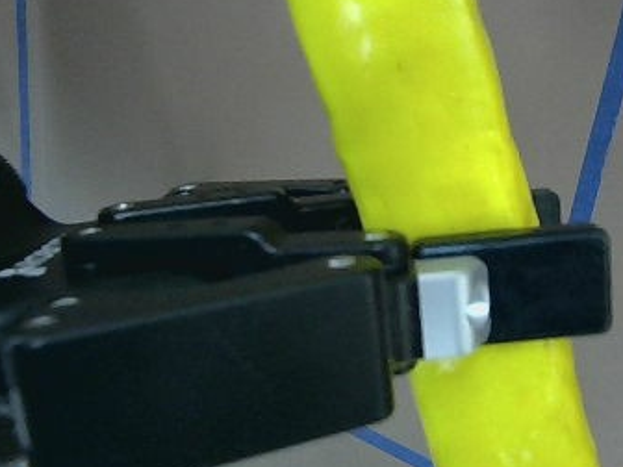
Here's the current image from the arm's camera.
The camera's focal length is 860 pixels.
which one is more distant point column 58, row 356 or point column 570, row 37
point column 570, row 37
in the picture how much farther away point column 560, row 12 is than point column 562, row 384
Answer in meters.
0.190 metres
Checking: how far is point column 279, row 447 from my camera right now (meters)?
0.137 metres
